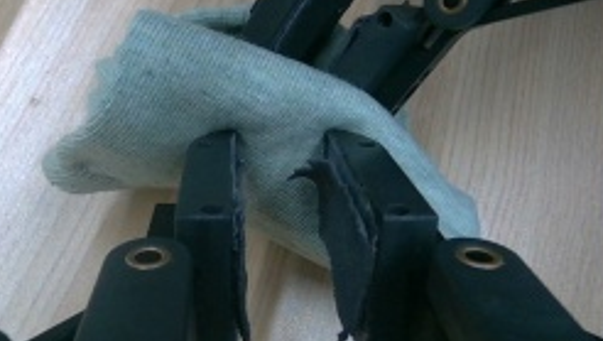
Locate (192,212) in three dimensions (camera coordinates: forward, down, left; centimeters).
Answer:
(7.3, 0.6, 1.5)

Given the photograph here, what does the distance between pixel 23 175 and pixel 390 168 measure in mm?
94

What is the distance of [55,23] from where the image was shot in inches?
5.70

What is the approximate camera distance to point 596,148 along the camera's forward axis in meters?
0.16

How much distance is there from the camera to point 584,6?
0.596ft

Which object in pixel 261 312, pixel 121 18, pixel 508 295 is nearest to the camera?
pixel 508 295

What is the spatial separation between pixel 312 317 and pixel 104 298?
75mm

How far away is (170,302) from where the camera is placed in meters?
0.06

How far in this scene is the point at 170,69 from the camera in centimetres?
8.5

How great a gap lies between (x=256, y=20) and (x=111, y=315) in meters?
0.07

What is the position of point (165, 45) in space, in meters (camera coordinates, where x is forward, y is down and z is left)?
(0.084, -0.020, 0.022)

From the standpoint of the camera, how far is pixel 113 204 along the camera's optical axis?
130 mm

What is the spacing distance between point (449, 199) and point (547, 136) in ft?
0.25

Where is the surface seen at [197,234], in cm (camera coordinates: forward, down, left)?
(7.3, 0.9, 1.5)

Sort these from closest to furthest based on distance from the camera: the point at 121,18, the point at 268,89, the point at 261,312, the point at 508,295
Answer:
the point at 508,295
the point at 268,89
the point at 261,312
the point at 121,18

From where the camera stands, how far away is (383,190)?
3.12 inches

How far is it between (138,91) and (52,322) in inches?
2.58

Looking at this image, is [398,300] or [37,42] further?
[37,42]

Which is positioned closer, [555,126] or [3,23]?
[3,23]

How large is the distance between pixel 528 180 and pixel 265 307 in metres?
0.08

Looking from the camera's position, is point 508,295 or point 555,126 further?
point 555,126

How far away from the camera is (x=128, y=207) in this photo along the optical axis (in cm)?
13.0

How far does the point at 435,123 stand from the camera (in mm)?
155
